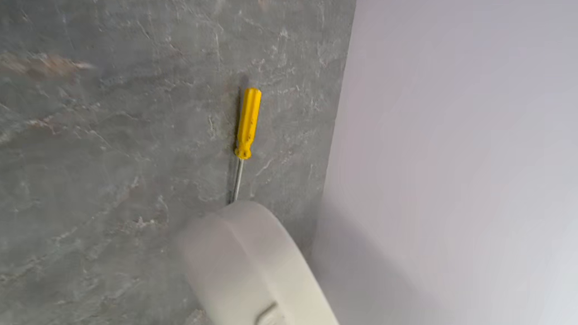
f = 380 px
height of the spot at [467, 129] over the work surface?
8.4 in
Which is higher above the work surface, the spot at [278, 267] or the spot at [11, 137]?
the spot at [278, 267]
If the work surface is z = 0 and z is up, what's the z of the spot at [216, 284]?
6.0 in
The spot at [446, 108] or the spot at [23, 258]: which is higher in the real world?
the spot at [446, 108]
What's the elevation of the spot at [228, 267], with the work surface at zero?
6.1 in
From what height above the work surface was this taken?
8.5 in
